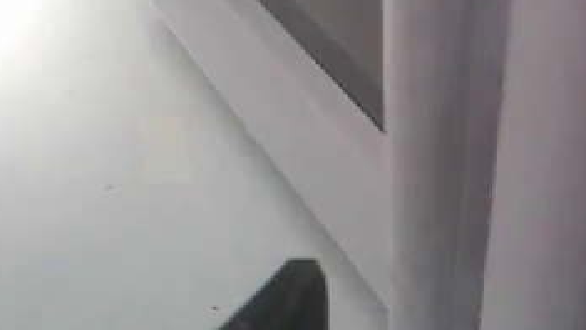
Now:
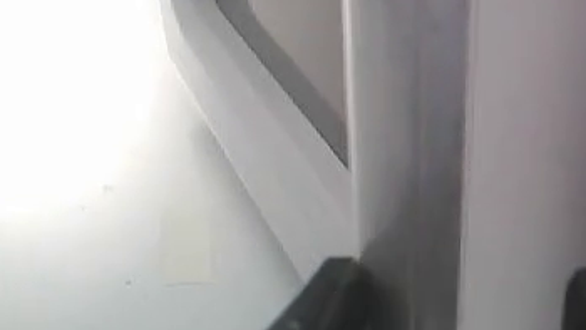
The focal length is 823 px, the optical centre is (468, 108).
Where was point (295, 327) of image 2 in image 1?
on the gripper
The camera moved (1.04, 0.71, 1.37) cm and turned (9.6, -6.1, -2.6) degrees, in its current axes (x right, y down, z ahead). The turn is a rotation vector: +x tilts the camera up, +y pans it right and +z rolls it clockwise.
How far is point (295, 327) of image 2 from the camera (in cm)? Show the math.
Match in image 1: it moves with the camera, so can't triangulate
Depth by eye ≈ 9.5 cm
